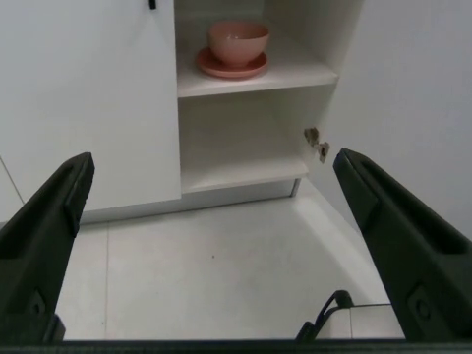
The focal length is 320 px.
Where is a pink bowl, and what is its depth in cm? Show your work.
Position in the image: (237, 50)
Edge pixels: (208, 43), (265, 43)
Size in pixels = 265 - 208 = 57 px
Actual size ≈ 12.3 cm
Depth = focal length · actual size / size in pixels = 320 · 12.3 / 57 = 69.1 cm
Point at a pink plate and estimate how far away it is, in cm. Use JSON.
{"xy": [210, 65], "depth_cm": 71.5}
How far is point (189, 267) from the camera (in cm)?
79.5
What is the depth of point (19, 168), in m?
0.681
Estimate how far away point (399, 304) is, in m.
0.092
